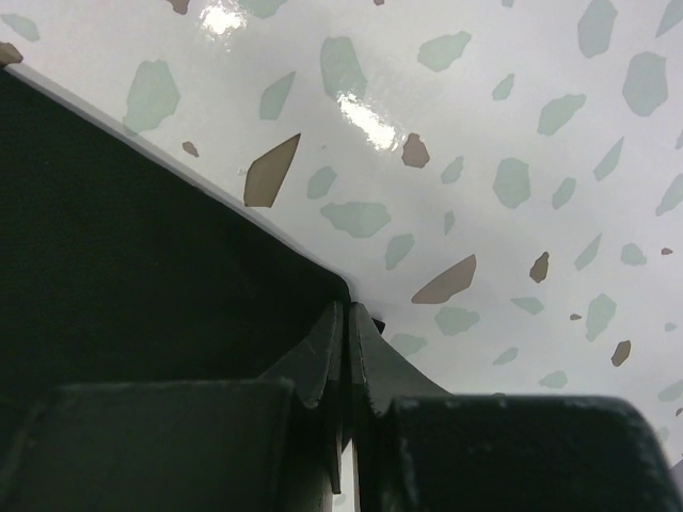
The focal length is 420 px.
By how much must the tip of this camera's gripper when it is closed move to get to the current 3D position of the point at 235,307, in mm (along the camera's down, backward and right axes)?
(-2, 2, -39)

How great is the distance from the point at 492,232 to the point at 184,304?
0.362 feet

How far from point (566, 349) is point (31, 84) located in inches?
8.15

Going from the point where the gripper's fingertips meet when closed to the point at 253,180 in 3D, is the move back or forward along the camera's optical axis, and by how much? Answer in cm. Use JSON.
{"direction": "back", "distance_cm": 2.1}

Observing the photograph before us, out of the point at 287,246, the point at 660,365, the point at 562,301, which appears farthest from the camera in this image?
the point at 660,365

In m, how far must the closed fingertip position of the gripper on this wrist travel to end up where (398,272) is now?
0.024

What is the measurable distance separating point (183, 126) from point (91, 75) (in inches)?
1.00

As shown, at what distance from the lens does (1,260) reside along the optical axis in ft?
0.414

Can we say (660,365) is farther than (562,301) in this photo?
Yes

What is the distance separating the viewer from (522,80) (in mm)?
127

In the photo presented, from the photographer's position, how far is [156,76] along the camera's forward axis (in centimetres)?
11.3

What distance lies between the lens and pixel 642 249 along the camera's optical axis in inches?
6.34

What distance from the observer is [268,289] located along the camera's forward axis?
145 mm

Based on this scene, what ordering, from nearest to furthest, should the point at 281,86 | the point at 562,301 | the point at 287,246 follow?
the point at 281,86 → the point at 287,246 → the point at 562,301

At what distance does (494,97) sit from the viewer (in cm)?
12.8

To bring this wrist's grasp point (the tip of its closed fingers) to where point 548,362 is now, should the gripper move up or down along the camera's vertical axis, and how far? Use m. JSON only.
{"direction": "down", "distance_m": 0.025}

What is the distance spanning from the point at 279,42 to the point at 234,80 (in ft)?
0.053

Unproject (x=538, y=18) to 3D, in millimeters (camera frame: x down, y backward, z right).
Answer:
(-71, -120, 55)

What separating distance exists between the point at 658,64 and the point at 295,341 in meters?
0.152

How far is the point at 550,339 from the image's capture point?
0.174 m

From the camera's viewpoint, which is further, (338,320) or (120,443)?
(338,320)

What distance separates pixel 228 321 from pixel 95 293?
0.044m

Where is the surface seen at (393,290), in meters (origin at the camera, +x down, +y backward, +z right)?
(0.010, -0.153, 0.016)

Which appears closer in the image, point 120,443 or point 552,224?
point 120,443

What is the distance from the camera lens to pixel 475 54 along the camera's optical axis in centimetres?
12.2

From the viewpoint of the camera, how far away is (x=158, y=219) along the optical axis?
0.129m

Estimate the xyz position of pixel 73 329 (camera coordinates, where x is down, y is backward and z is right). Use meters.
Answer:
(0.023, -0.141, -0.094)
